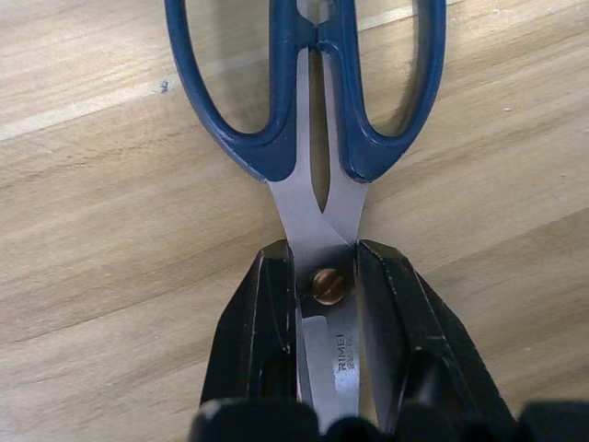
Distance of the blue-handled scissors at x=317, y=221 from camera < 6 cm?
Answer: no
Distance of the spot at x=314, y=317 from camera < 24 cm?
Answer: yes
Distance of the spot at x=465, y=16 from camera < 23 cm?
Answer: yes
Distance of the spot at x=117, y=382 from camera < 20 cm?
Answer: yes
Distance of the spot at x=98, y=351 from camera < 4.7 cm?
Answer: no
